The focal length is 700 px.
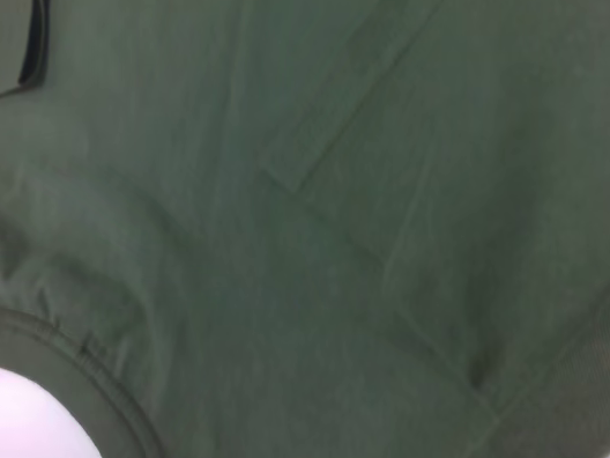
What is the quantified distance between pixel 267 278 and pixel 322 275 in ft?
0.078

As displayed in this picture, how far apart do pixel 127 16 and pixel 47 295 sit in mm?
130

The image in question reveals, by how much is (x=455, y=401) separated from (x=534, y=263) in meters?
0.049

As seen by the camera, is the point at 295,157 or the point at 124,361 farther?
the point at 124,361

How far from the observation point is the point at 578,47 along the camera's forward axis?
205mm

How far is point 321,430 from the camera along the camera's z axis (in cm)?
24.2

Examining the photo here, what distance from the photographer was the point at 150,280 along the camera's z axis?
0.289m

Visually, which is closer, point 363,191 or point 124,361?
point 363,191

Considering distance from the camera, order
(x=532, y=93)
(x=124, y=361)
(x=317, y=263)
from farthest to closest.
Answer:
1. (x=124, y=361)
2. (x=317, y=263)
3. (x=532, y=93)

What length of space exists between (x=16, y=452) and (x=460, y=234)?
0.770ft

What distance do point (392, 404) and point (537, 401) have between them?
0.152 feet

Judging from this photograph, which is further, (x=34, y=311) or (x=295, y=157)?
(x=34, y=311)

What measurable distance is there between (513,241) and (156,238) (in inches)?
5.74

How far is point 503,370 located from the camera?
0.691ft

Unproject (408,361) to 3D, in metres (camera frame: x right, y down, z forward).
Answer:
(0.033, 0.043, 0.227)

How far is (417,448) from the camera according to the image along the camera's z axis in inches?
8.81

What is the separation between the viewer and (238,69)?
272 mm

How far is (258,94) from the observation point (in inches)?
10.46

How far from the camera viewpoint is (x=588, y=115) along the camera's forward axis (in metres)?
0.202

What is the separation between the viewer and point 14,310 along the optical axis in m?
0.333

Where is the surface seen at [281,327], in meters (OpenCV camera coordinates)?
(-0.009, 0.036, 0.253)

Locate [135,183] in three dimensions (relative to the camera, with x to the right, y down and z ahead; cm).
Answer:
(-7.2, -1.9, 29.7)

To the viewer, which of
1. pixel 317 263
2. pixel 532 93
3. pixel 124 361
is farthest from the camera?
pixel 124 361
